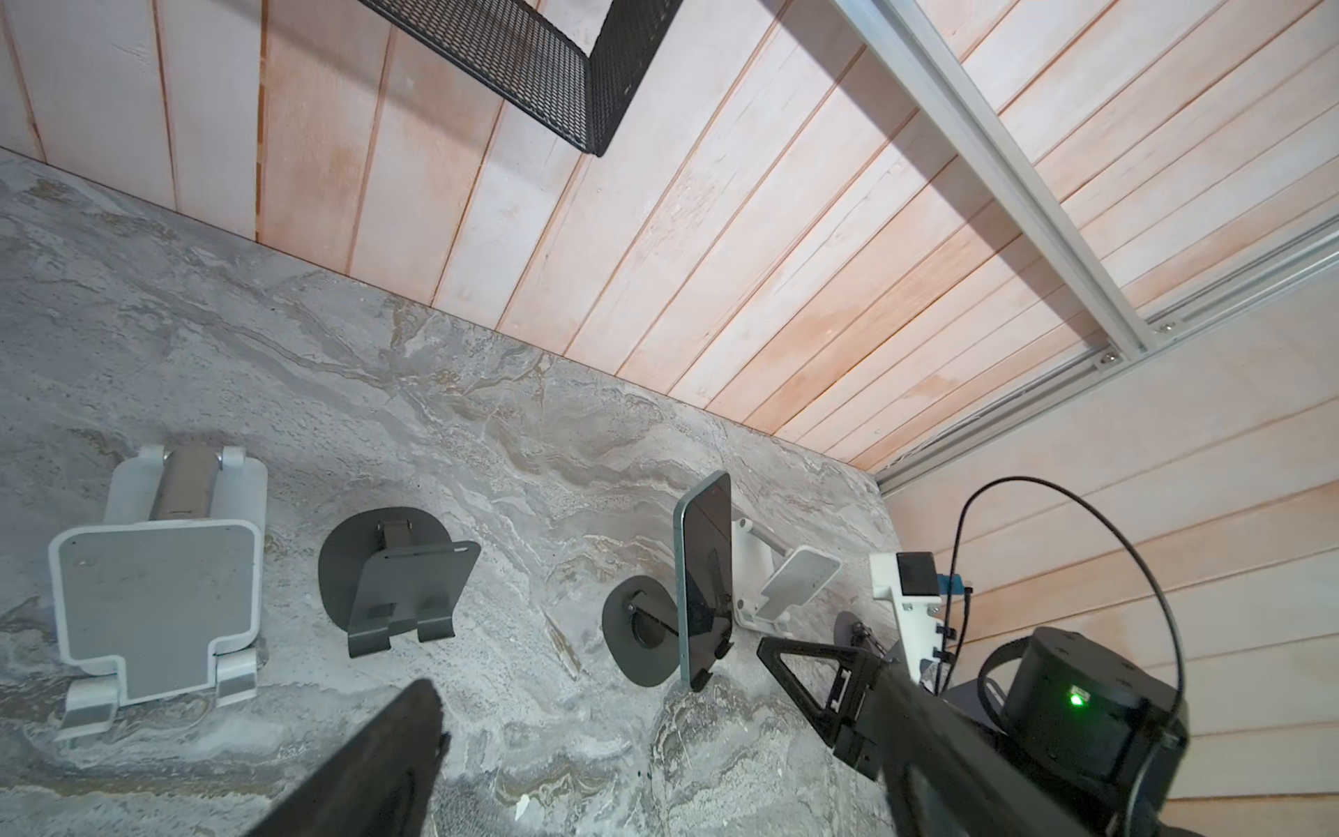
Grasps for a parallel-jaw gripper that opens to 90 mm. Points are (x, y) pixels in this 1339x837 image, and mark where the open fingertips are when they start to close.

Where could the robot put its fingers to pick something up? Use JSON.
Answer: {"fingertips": [[342, 586], [478, 575]]}

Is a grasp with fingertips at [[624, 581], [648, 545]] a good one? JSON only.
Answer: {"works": false, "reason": "misses"}

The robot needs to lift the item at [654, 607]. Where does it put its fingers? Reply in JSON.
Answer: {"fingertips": [[635, 642], [656, 594]]}

